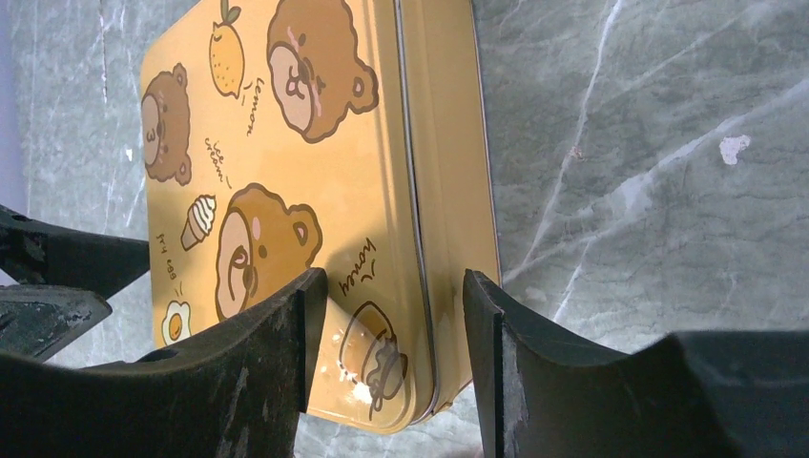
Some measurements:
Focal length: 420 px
[INFO] lateral correction for the gold tin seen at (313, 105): Left.
[INFO] distance camera to the gold tin: 5.8 inches.
